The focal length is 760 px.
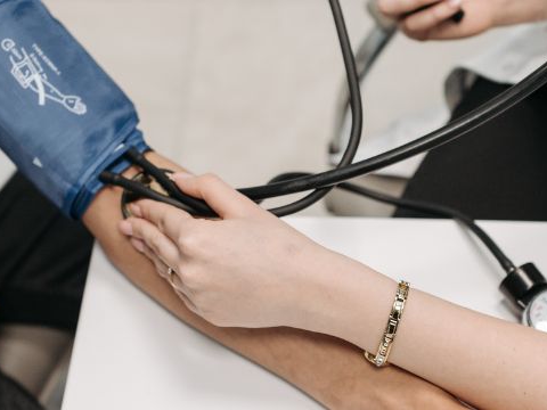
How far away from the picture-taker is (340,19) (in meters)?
0.76

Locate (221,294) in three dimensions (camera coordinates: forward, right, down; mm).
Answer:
(630, -42, 74)

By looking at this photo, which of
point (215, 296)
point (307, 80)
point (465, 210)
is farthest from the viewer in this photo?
point (307, 80)

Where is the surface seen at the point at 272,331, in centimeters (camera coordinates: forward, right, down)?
(68, 0, 11)

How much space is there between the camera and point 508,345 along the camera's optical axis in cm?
63

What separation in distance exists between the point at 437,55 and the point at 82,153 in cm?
129

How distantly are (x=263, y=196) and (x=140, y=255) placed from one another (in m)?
0.13

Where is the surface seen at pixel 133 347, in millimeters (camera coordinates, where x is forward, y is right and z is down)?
(682, -122, 126)

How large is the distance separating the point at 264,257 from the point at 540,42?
62cm

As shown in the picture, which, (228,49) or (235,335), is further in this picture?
(228,49)

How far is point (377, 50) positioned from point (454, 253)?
0.39 meters

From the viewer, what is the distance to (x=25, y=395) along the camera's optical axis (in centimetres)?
88

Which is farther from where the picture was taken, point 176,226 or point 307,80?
point 307,80

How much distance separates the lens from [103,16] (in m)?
1.90

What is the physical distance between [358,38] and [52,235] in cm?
105

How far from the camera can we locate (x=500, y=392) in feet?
2.08

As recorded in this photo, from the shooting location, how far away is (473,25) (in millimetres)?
928

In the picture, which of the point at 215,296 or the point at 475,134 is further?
the point at 475,134

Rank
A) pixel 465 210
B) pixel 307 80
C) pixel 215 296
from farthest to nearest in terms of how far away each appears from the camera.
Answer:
pixel 307 80 > pixel 465 210 > pixel 215 296

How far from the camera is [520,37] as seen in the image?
1.06 meters

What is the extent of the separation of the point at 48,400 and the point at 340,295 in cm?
74

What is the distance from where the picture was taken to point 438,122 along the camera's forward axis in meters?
1.06

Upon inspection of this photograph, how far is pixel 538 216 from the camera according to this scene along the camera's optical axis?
93 cm
